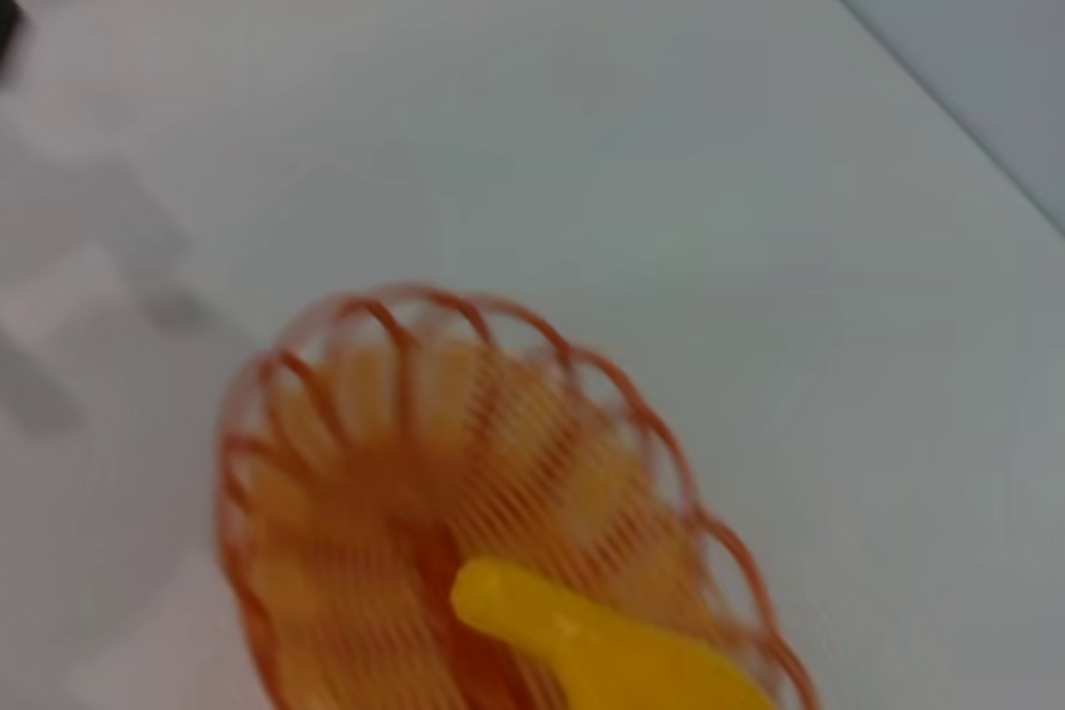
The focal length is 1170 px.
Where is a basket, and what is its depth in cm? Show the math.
Location: (421, 429)
Opposite edges: (219, 544), (723, 524)
Apparent span = √((723 − 219)² + (544 − 524)²) = 504 px
Physical span ≈ 14.6 cm
Depth = focal length × physical span / apparent span = 1170 × 14.6 / 504 = 33.9 cm
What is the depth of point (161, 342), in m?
0.360
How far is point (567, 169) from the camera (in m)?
0.438
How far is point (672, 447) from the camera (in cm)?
36.2
